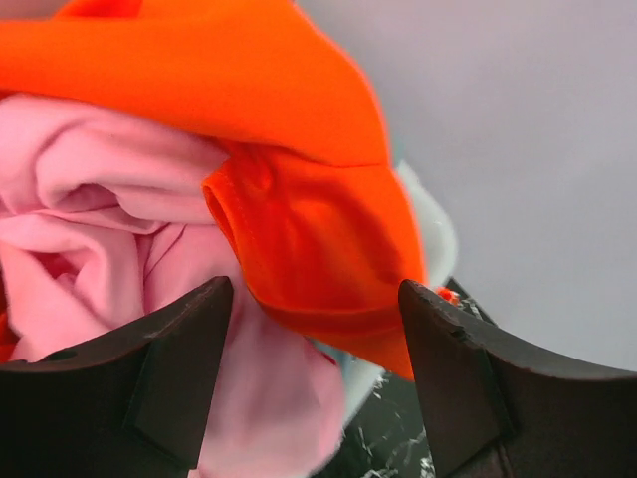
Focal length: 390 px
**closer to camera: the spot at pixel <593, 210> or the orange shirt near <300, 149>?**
The closer one is the orange shirt near <300, 149>.

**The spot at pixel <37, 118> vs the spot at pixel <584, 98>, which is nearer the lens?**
The spot at pixel <37, 118>.

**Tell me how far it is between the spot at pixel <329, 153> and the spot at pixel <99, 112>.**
Approximately 3.2 in.

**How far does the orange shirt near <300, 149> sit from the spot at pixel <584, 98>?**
Estimated: 7.3 in.

